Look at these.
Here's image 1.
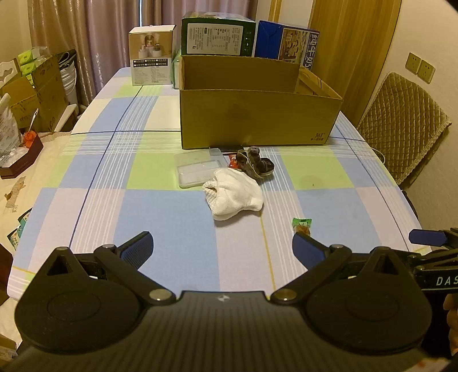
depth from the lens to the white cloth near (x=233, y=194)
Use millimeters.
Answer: 291 millimetres
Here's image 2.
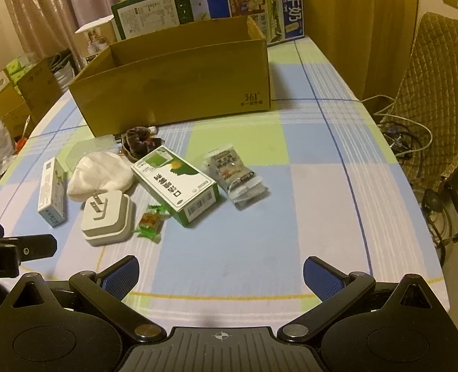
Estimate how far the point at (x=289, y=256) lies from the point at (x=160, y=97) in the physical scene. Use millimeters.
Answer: 310 millimetres
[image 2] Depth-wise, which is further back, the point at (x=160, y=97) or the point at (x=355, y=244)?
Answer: the point at (x=160, y=97)
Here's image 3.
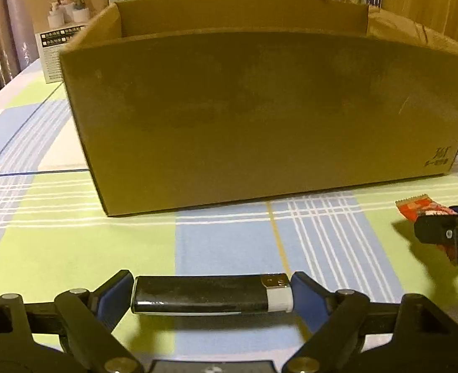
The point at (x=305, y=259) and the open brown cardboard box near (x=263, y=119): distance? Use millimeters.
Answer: 94 millimetres
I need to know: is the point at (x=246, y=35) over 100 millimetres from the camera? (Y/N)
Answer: Y
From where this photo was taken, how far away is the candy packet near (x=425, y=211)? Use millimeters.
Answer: 189 millimetres
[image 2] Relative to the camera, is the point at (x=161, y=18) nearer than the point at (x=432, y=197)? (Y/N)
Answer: N
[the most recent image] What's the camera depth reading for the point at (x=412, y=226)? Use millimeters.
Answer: 220 millimetres
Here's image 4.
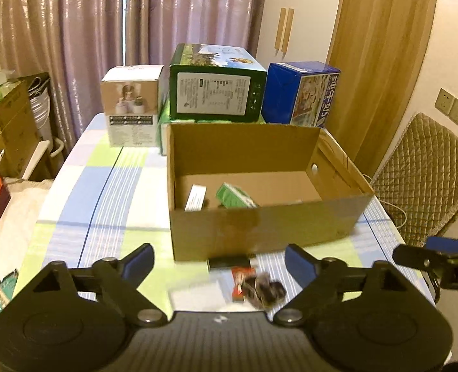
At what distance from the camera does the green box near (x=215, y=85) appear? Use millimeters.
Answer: 463 millimetres
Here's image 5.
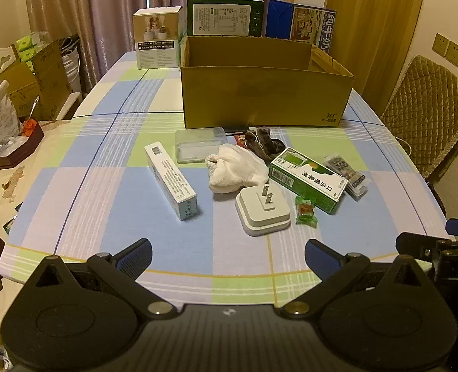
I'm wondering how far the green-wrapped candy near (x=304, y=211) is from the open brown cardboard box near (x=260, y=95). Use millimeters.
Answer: 220 millimetres
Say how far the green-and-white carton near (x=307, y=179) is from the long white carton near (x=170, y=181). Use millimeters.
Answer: 190 millimetres
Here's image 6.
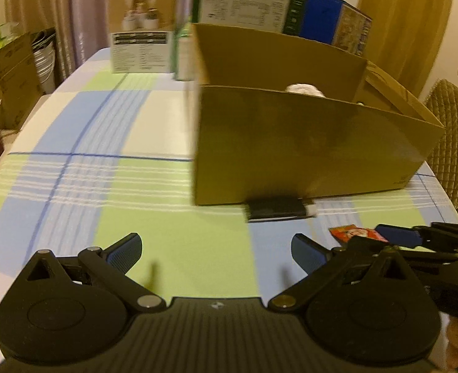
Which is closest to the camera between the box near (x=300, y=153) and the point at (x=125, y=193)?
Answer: the box near (x=300, y=153)
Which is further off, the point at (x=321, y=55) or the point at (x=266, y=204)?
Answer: the point at (x=321, y=55)
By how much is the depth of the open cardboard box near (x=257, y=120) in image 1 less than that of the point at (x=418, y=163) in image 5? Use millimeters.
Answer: 340 millimetres
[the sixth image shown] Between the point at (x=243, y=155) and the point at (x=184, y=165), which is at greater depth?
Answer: the point at (x=184, y=165)
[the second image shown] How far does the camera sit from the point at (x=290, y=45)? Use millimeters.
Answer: 636 millimetres
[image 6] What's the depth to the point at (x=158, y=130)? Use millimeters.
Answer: 296 millimetres
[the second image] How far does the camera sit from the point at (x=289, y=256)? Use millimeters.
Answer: 240 millimetres
